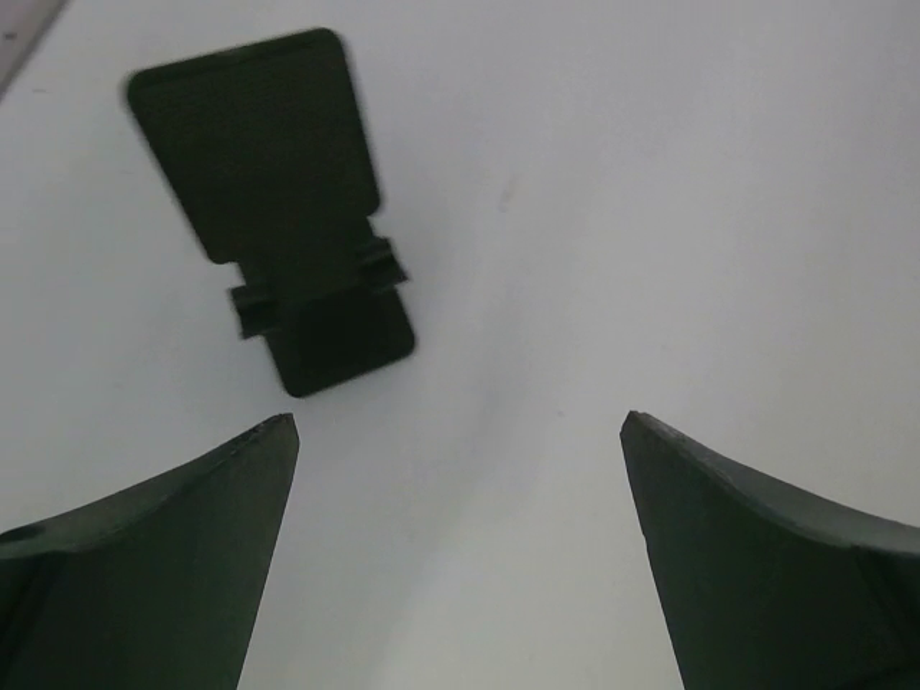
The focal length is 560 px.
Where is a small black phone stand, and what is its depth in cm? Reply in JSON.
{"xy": [253, 130], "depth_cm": 18.1}
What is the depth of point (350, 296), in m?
0.284
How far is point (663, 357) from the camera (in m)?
0.315
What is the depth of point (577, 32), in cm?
33.1
